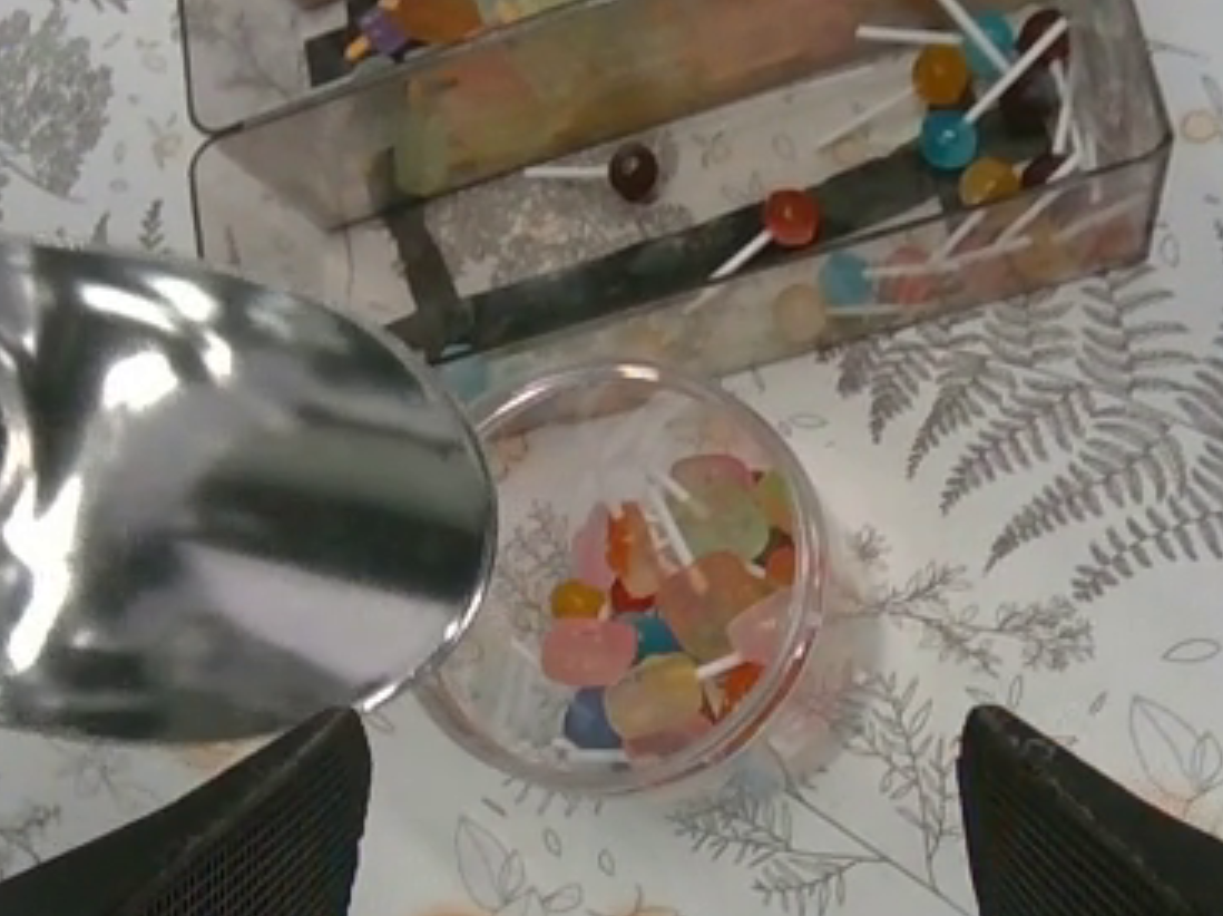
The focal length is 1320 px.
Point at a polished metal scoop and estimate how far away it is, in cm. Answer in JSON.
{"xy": [142, 499], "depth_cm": 16.0}
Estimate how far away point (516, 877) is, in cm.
33.9
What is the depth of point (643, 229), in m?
0.364
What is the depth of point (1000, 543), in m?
0.321
